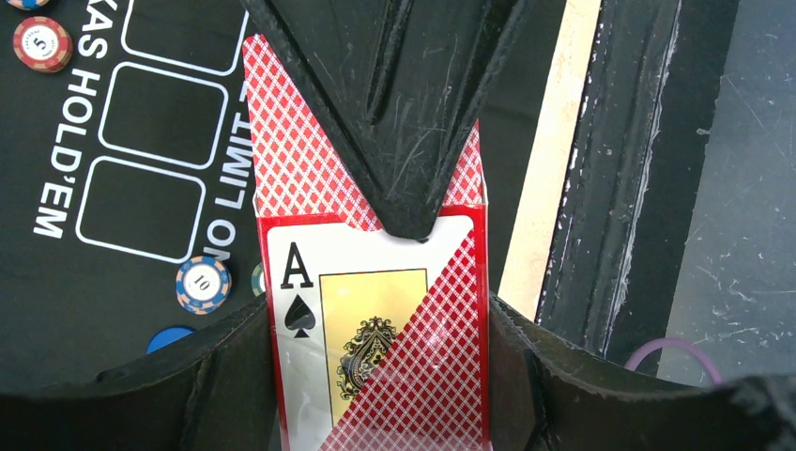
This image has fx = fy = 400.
Would a small rightward step of the gripper, as seen by the wrist camera, shrink its side-to-side gap to the red chip at (42,41)?
Answer:
No.
To make the red chip at (42,41)'s bounding box enclose the red diamond-backed playing card at (379,296) as well, do you extend it on the right or left side?
Answer:
Right.
Under the rule 'ignore the red chip at (42,41) unless it is the farther of it and the red diamond-backed playing card at (379,296) from the lens', is the red chip at (42,41) ignored?
Answer:
No.
Would the lens need a shorter focus distance for the red diamond-backed playing card at (379,296) than for the red chip at (42,41)?
Answer:
Yes.
